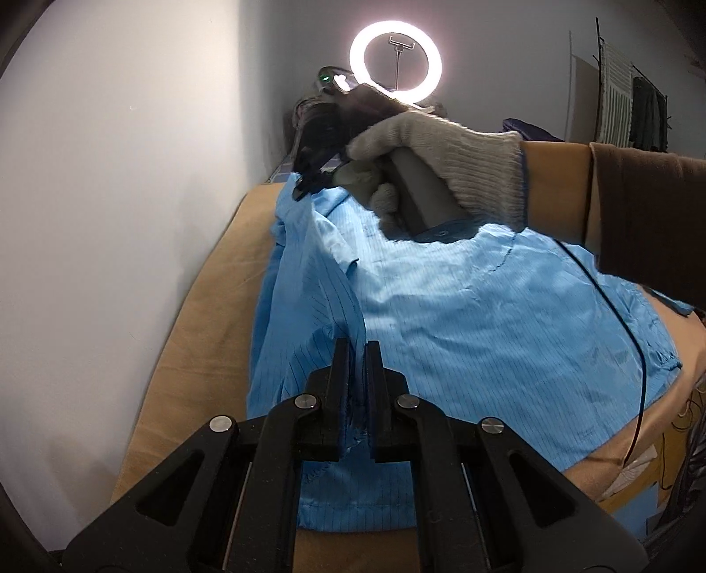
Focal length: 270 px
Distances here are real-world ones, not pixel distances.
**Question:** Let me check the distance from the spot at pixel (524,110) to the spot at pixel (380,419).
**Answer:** 2308 mm or so.

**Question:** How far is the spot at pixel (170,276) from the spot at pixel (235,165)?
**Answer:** Close to 344 mm.

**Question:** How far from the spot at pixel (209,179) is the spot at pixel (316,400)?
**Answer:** Estimated: 472 mm.

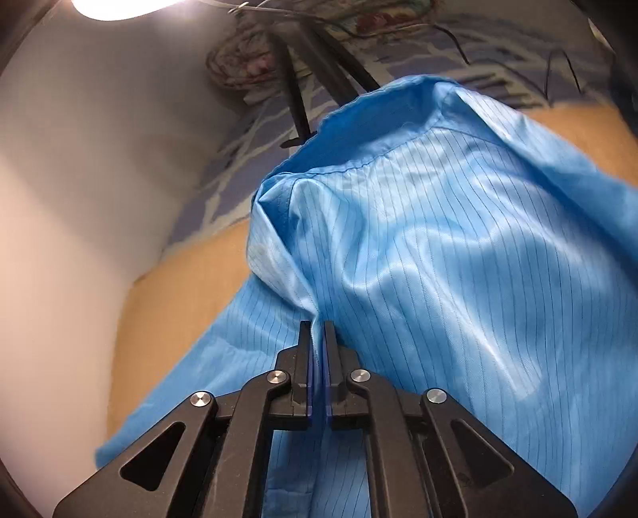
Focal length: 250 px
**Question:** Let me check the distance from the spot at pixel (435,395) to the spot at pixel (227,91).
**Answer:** 808 mm or so.

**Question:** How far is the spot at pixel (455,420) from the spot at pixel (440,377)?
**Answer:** Close to 32 mm.

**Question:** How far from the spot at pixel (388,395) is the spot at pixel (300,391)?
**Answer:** Estimated: 27 mm.

